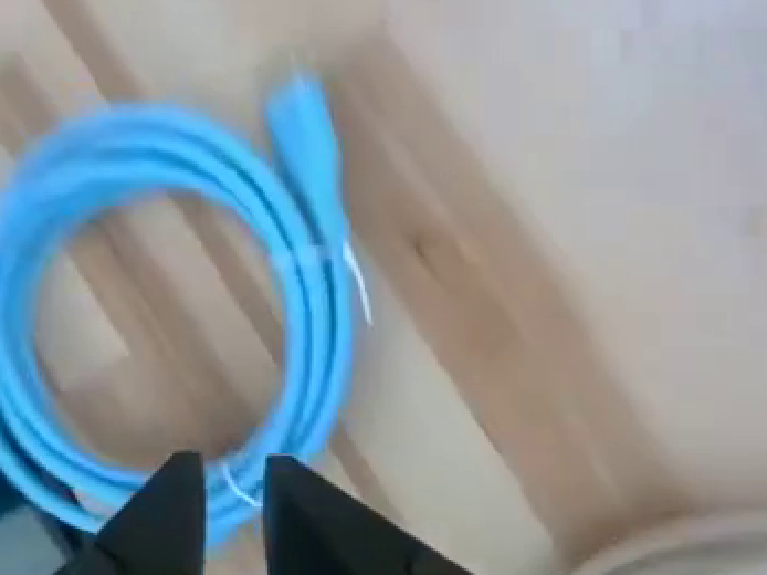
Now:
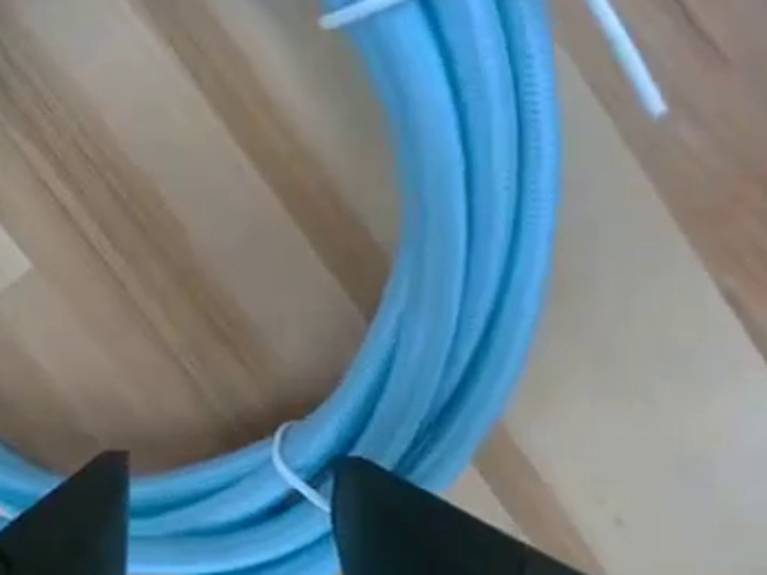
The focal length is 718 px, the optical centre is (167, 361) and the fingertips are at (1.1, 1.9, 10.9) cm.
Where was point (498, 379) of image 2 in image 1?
[333, 406]
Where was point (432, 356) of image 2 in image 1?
[310, 397]
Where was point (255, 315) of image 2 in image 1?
[236, 384]
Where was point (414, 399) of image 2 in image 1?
[297, 418]
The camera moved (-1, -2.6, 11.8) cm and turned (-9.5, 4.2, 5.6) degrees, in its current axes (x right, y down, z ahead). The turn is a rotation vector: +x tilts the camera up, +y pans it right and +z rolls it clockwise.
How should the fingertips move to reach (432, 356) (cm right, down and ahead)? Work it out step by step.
Match in image 1: (310, 397)
Lens distortion: small
Without the rotation = (310, 397) rotated by (9.5, -4.2, -5.6) degrees = (254, 266)
Shift in x = 254 - 432 = -178 px
Pixels from centre = 254 - 167 = 87 px
Depth = (focal length × move right - pixels from centre × move ahead) / shift = (718 × (-1) - 87 × 11.8) / (-178) = (-718 - 1026.6) / (-178) = -1744.6 / (-178) = 9.8 cm
Right of the camera = (x - centre x) × depth / focal length = (432 - 167) × 9.8 / 718 = 3.6 cm
Down from the camera = (y - centre y) × depth / focal length = (356 - 361) × 9.8 / 718 = -0.1 cm
Offset = (right, down, depth) - fingertips = (3.6, -0.1, 9.8) - (1.1, 1.9, 10.9) = (2.5, -2.0, -1.1) cm
Would the fingertips close on that exact spot? no
